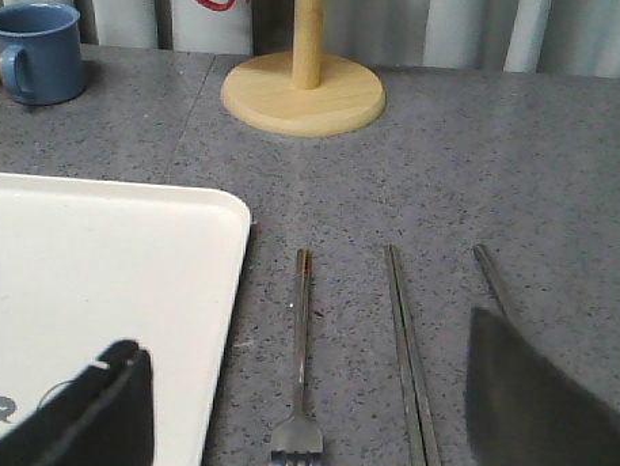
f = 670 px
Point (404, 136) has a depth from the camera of 560 millimetres.
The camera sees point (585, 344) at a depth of 386 millimetres.
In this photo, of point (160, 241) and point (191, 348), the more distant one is point (160, 241).
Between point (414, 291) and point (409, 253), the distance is 35 millimetres.
